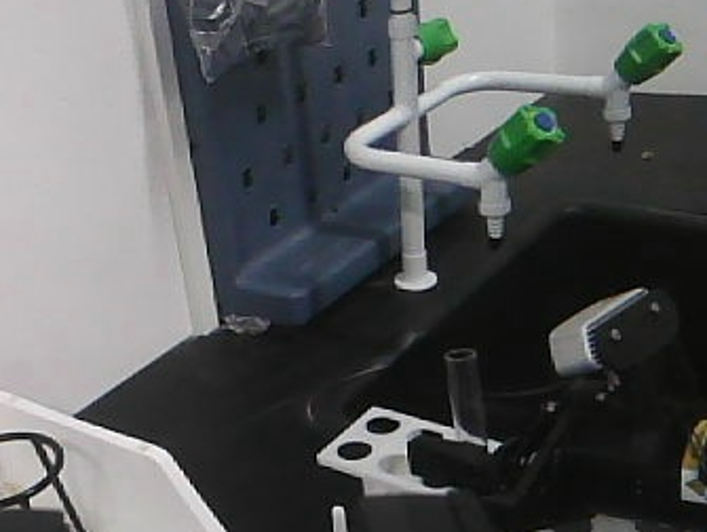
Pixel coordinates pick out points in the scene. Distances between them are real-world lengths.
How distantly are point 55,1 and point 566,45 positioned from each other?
101.9 cm

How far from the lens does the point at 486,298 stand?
1.09 m

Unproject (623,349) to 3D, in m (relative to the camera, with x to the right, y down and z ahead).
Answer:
(0.126, 0.040, 0.510)

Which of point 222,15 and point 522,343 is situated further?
point 522,343

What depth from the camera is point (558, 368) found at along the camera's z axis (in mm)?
531

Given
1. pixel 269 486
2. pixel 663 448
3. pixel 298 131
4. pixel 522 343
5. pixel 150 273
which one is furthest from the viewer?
pixel 522 343

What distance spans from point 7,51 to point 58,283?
205 mm

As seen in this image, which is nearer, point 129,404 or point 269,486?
point 269,486

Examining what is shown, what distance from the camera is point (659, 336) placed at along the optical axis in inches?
20.28

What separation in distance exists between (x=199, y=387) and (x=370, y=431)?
292 millimetres

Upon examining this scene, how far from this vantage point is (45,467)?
660 mm

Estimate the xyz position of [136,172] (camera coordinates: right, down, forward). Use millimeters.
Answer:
(-198, -87, 947)

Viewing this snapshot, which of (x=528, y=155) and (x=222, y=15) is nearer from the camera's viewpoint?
(x=528, y=155)

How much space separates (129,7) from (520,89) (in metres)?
0.40

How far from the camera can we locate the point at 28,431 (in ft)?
2.20

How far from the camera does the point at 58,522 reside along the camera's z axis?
0.11 meters

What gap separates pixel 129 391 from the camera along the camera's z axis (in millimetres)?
957

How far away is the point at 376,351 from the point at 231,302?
0.526 feet

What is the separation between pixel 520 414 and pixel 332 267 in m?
0.52

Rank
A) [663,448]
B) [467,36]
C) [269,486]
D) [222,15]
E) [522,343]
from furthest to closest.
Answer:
[467,36] > [522,343] > [222,15] > [269,486] > [663,448]

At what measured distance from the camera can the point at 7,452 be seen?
686 millimetres

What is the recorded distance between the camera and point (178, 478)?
665mm

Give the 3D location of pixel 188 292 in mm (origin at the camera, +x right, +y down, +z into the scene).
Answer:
(-163, 27, 1032)
